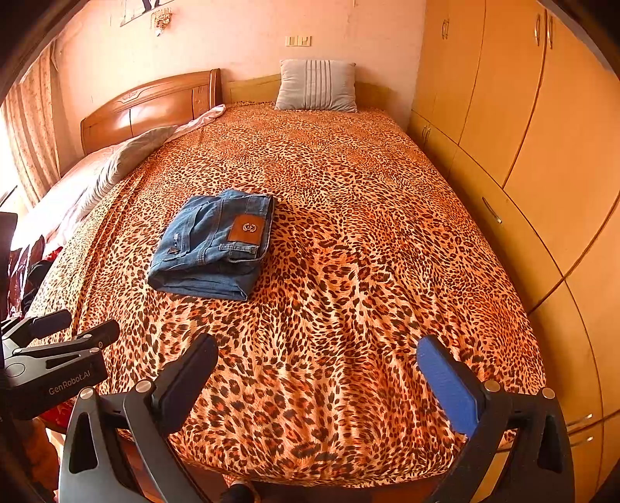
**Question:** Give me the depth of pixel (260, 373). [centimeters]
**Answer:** Approx. 29.6 centimeters.

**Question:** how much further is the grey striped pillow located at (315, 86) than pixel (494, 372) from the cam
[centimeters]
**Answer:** Approx. 94.5 centimeters.

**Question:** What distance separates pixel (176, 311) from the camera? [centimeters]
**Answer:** Approx. 34.5 centimeters.

